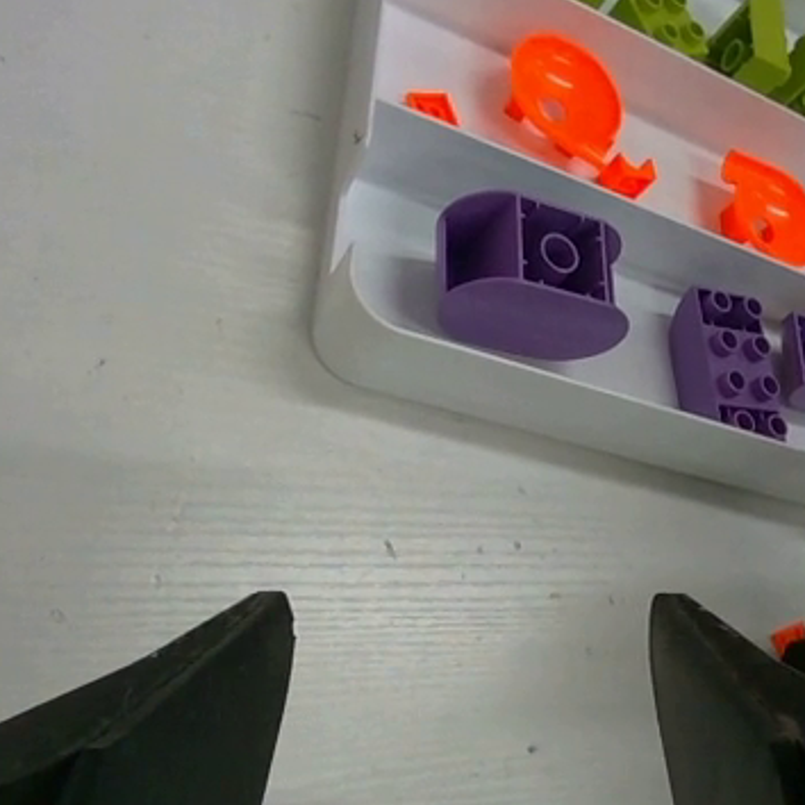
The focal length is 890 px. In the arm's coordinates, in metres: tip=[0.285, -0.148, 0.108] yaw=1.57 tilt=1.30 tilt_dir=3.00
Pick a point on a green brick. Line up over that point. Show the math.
Green brick: at (656, 12)
Going straight down, the gripper lands at: (308, 705)
Error right in the image ~ 0.110 m
Error up in the image ~ 0.285 m
Image right, in the arm's axes = (cos(yaw), sin(yaw)) = (cos(1.57), sin(1.57)) = (0.001, 1.000)
Image up, in the arm's axes = (-sin(yaw), cos(yaw)) = (-1.000, 0.001)
Move = error right * image right + error up * image up = 0.110 * (0.001, 1.000) + 0.285 * (-1.000, 0.001) = (-0.285, 0.110) m
Goal = tip + move = (0.285, -0.148) + (-0.285, 0.110) = (0.000, -0.038) m
Length of the move = sqrt((-0.285)**2 + 0.110**2) = 0.305 m
Lined up already (within 0.02 m)? 0.305 >= 0.02, so no
